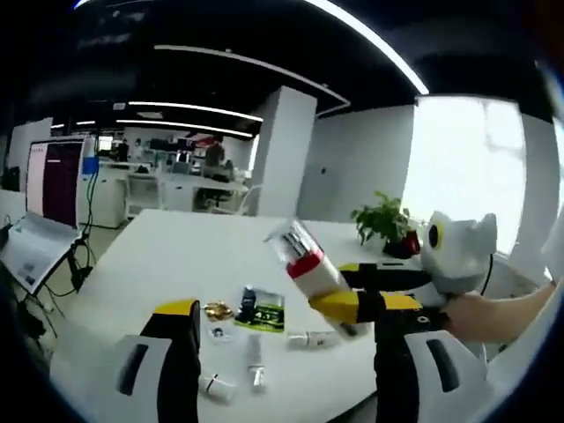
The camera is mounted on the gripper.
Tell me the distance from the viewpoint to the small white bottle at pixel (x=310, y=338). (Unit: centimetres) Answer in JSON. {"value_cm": 32.8}
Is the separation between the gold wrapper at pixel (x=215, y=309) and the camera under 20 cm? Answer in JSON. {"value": false}
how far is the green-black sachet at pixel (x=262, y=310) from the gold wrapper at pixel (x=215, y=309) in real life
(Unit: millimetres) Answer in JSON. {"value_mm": 118}
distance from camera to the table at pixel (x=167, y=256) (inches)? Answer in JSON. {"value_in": 21.8}
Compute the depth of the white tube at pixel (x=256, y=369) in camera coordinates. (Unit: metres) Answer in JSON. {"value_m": 0.232}
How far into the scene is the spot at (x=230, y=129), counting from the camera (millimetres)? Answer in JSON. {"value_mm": 4967}
